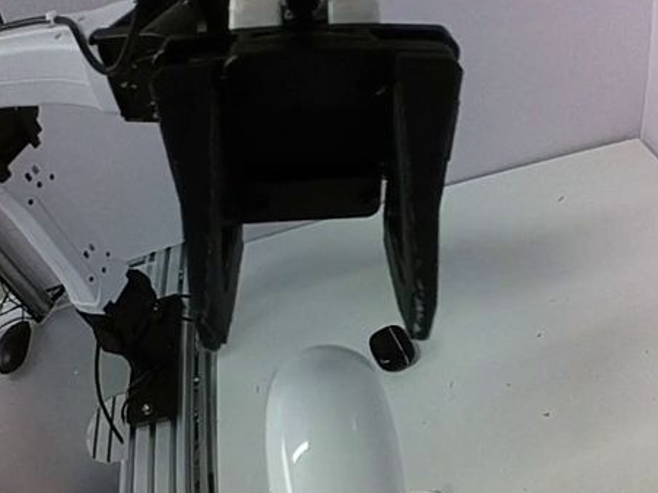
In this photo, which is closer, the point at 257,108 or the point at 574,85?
the point at 257,108

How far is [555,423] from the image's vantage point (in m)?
0.449

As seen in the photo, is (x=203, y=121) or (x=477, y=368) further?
(x=477, y=368)

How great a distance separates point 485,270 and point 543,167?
23.1 cm

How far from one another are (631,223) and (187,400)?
24.66 inches

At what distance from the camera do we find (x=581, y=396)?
0.460 m

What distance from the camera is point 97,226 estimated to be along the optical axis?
28.84 inches

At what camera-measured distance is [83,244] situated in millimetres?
475

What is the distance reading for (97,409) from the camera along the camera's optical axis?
0.604 meters

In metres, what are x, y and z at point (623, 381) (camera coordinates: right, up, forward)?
(0.312, -0.141, 0.455)

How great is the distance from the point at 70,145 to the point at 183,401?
1.258 ft

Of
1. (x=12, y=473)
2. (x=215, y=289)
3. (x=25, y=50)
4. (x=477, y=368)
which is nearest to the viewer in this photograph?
(x=215, y=289)

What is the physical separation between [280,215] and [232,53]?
62mm

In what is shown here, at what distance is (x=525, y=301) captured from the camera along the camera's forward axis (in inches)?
22.15

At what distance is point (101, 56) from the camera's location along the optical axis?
254 mm

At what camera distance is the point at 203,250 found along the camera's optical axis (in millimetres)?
119

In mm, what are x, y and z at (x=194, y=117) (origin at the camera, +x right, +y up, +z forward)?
(-37, 35, 131)

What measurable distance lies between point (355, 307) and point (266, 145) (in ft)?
1.571

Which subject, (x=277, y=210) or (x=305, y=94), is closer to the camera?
(x=305, y=94)

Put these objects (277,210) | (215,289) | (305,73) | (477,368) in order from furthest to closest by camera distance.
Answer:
(477,368), (277,210), (305,73), (215,289)

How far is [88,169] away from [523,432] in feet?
2.142

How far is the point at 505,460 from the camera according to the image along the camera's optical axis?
17.28 inches

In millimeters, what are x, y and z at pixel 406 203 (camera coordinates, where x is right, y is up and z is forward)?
(20, 11, 129)
